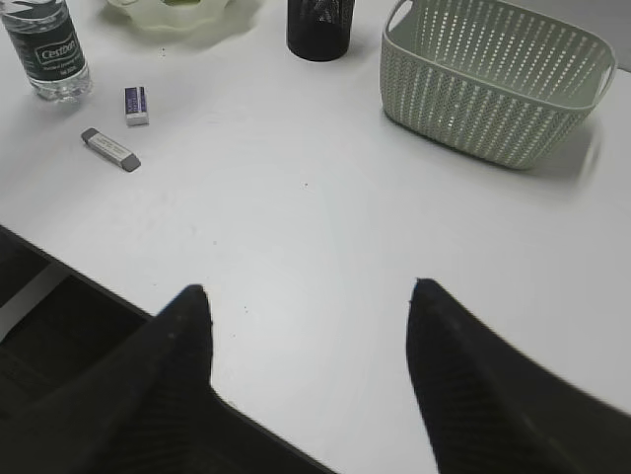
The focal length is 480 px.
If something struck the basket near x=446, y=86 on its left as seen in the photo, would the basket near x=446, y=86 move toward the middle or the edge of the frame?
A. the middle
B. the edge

B

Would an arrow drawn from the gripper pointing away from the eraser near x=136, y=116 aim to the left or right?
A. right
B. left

A

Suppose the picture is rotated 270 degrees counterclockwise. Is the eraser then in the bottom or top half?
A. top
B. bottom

A

